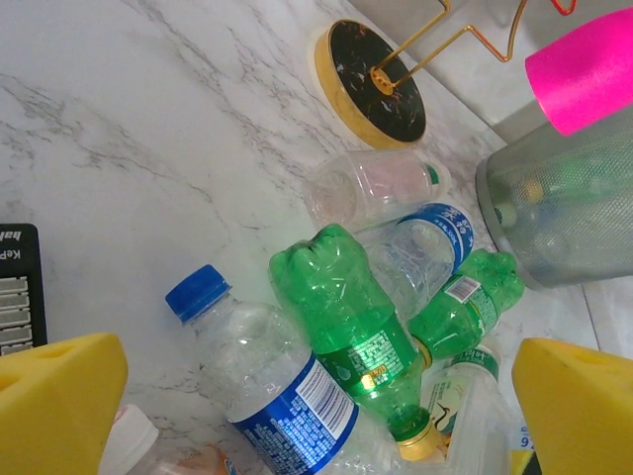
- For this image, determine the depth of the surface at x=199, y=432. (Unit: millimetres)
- about 203 mm
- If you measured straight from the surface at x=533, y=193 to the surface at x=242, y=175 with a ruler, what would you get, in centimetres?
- about 37 cm
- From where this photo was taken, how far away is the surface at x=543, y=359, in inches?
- about 3 in
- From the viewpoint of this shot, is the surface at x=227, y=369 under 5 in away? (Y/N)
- N
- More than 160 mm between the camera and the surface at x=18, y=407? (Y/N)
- N
